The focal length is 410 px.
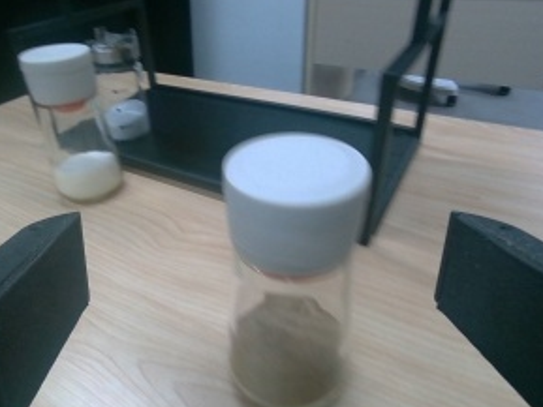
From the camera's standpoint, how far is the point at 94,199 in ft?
1.331

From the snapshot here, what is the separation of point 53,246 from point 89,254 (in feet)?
0.957

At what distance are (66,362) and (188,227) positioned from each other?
156 millimetres

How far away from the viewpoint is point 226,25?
1.854m

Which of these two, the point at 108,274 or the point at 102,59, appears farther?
the point at 102,59

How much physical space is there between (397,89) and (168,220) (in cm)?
22.9

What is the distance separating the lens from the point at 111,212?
391 mm

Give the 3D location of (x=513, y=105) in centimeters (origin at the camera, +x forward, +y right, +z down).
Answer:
(215.2, 118.9, -48.4)

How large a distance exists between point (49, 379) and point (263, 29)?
5.831ft

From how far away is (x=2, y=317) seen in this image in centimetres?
5.9

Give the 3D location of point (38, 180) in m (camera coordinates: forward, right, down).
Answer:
(0.442, -0.267, -0.026)

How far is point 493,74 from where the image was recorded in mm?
1472

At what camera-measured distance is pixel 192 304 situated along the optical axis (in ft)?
0.972

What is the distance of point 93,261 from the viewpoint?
33.2 centimetres

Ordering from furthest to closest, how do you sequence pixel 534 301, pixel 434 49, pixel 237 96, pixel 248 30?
1. pixel 248 30
2. pixel 237 96
3. pixel 434 49
4. pixel 534 301

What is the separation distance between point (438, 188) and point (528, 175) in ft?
0.334

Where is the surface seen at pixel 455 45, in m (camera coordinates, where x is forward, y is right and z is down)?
(1.476, 0.628, -0.544)

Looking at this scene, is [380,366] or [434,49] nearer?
[380,366]

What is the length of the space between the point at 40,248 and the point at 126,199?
1.171ft

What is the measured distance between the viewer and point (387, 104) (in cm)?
27.0

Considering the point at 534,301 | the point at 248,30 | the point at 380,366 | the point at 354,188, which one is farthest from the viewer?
the point at 248,30

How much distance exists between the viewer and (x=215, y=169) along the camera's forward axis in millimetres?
435

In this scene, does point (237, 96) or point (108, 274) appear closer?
point (108, 274)
